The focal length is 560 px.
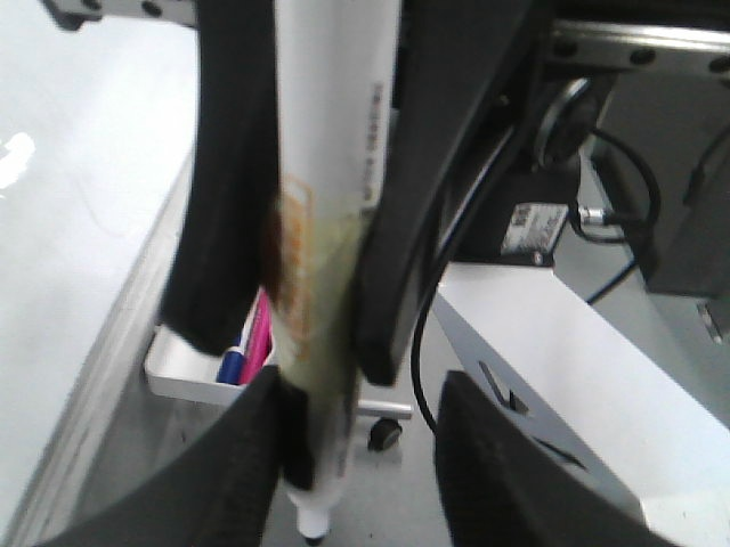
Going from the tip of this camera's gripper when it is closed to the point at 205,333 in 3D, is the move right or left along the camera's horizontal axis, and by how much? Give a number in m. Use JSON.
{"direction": "left", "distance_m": 0.026}

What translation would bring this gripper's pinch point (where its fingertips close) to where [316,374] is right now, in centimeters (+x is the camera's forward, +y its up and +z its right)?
(-1.9, 1.2, -0.8)

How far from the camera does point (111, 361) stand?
242mm

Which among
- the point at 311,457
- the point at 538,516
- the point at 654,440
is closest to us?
the point at 538,516

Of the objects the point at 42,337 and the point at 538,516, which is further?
the point at 42,337

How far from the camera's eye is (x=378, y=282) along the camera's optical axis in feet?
0.278

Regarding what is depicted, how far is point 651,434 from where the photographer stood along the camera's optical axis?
1.440ft

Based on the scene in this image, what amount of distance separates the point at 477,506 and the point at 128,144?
0.283 m

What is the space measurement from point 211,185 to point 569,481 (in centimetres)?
6.8

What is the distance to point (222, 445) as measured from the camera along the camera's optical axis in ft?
0.269

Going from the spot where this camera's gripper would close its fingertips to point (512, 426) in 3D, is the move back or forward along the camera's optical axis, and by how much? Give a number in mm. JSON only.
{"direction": "back", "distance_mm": 24}

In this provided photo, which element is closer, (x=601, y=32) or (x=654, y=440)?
(x=601, y=32)

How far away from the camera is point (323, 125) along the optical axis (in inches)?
3.00

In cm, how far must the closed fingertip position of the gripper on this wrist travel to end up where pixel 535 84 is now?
8.4

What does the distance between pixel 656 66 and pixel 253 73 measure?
91 mm

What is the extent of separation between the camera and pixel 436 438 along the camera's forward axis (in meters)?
0.114

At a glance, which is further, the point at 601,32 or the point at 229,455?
the point at 601,32

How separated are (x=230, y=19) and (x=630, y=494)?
45.9 cm

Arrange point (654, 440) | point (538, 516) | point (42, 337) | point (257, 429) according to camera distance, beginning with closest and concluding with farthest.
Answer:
point (538, 516) < point (257, 429) < point (42, 337) < point (654, 440)

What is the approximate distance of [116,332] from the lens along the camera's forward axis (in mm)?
251

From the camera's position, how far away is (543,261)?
0.453m

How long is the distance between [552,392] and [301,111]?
408mm

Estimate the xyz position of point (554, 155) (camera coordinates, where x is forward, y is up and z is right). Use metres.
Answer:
(0.376, 0.063, 0.126)

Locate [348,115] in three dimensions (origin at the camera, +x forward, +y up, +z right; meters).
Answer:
(0.075, 0.018, -0.002)

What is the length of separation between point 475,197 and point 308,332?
51 mm

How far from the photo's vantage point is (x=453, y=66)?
94 mm

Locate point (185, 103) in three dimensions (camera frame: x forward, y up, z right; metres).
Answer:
(0.366, 0.096, -0.117)
